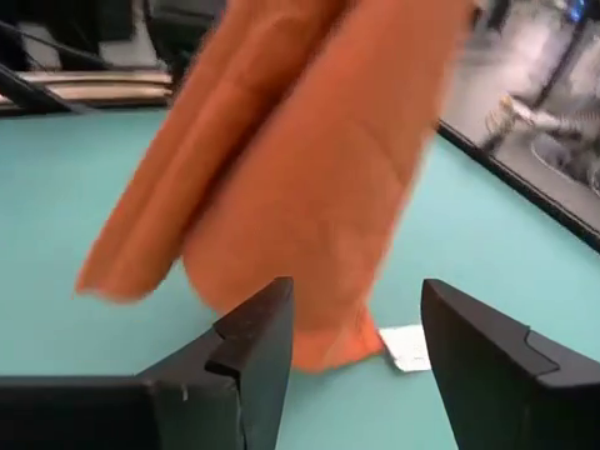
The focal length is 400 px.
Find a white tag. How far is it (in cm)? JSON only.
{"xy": [404, 338], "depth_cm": 33.4}
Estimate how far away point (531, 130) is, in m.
2.85
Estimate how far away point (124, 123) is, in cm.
48.0
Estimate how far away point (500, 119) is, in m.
2.92
